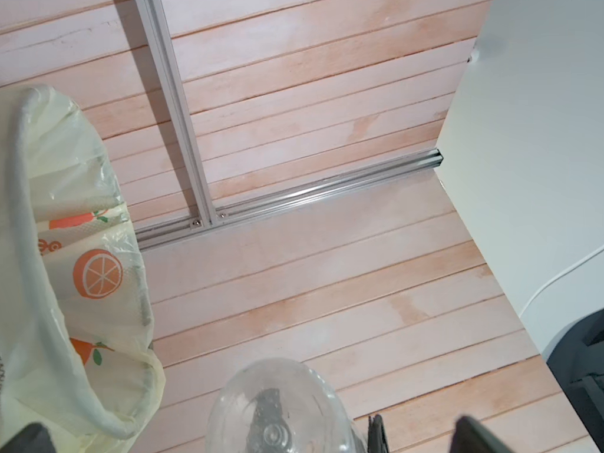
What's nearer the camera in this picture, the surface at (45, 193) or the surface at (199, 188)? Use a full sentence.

In the depth comparison of the surface at (45, 193) and the surface at (199, 188), the closer one is the surface at (45, 193).

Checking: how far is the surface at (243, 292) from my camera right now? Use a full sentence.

The surface at (243, 292) has a depth from the camera of 83.8 centimeters.

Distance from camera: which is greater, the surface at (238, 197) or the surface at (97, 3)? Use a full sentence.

Depth comparison of the surface at (238, 197) and the surface at (97, 3): the farther is the surface at (238, 197).

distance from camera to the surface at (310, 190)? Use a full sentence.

The surface at (310, 190) has a depth from the camera of 92.7 centimeters.

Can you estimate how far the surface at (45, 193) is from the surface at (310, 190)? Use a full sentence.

The vector from the surface at (310, 190) to the surface at (45, 193) has a length of 62.6 centimeters.

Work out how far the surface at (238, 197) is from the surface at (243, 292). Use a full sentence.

A string stretched from the surface at (238, 197) to the surface at (243, 292) would measure 19.8 centimeters.

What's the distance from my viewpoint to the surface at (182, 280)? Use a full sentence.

The z-distance from the camera to the surface at (182, 280) is 83.8 centimeters.

